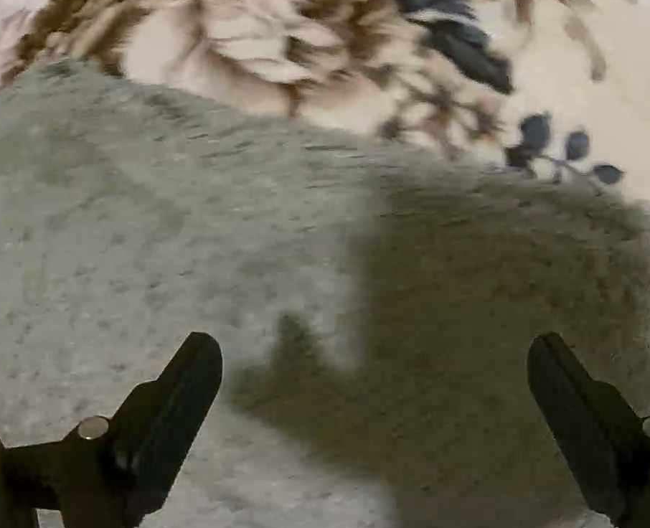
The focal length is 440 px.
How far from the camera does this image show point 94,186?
0.650 feet

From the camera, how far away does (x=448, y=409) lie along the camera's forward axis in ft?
0.524

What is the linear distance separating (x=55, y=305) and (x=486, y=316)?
0.204 metres

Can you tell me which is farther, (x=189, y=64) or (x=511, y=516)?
(x=189, y=64)

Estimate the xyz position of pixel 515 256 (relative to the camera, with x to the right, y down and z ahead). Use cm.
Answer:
(7.8, -0.2, 16.6)

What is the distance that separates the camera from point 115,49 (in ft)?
0.775

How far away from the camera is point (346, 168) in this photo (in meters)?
0.184

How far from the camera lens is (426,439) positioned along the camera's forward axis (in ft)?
0.521

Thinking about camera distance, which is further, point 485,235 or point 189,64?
point 189,64

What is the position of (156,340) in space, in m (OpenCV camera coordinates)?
(-0.075, 0.035, 0.181)

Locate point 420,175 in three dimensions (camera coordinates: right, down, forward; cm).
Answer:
(4.1, -3.7, 17.9)

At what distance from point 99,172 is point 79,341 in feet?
0.277

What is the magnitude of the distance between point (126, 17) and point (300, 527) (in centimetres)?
31.1

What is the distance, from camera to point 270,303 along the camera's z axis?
0.178 metres

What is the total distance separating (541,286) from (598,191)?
5.6 cm

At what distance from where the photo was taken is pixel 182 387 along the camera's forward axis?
0.094 meters

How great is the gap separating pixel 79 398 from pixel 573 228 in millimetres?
242

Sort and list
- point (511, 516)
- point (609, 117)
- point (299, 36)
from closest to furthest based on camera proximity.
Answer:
point (511, 516) < point (609, 117) < point (299, 36)

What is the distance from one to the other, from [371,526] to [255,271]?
0.116 m

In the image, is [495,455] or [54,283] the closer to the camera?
[495,455]

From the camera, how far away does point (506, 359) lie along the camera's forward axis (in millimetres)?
159

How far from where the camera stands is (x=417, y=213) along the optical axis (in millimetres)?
176

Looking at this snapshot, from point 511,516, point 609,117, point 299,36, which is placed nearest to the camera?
point 511,516
